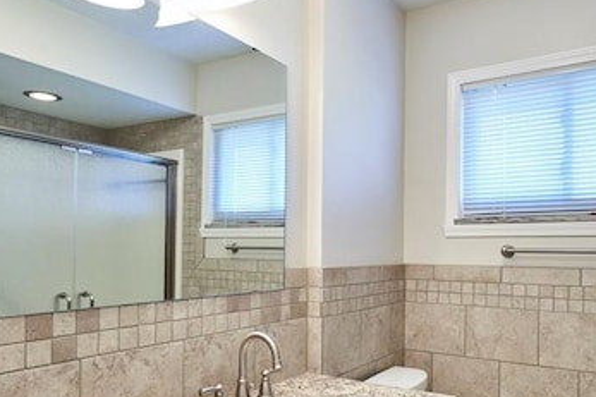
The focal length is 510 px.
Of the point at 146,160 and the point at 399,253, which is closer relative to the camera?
the point at 146,160

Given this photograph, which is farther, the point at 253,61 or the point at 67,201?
the point at 253,61

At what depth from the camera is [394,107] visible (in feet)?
8.33

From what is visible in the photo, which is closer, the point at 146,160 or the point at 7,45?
the point at 7,45

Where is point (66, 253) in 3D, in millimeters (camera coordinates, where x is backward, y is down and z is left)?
(-1141, 127, 526)

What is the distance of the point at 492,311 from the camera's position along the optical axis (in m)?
2.30

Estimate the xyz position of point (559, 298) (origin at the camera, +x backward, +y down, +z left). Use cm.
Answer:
(-217, 44, -113)

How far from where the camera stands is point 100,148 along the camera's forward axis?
125 cm

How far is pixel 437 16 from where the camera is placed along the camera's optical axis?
2614 millimetres

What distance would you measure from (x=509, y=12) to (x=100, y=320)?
2.22 metres

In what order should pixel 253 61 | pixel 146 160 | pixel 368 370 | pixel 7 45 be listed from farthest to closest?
pixel 368 370, pixel 253 61, pixel 146 160, pixel 7 45

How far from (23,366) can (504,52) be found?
2.30m

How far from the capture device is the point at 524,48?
2367mm

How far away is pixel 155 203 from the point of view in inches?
54.5

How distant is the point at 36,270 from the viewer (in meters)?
1.07

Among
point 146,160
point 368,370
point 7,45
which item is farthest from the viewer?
point 368,370

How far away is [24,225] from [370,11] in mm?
1824

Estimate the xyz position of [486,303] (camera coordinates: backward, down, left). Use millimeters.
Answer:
(-2320, 492, -878)

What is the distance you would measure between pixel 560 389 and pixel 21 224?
2.16 meters

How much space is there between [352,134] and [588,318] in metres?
1.26

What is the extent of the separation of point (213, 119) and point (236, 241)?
1.26 feet

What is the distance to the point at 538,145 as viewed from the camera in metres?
2.31

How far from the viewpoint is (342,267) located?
80.0 inches
